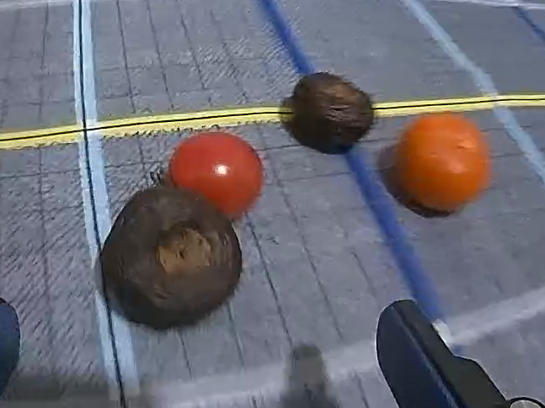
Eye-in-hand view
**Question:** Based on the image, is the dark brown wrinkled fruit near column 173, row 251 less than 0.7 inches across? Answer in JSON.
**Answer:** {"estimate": false}

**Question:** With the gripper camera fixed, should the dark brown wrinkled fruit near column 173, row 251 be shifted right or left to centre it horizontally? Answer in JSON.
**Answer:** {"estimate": "right"}

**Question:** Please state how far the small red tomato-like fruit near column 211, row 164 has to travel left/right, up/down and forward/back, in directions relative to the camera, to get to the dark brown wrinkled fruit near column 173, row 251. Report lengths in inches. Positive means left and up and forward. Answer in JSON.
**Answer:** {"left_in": 0.4, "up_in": -1.0, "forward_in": -1.0}

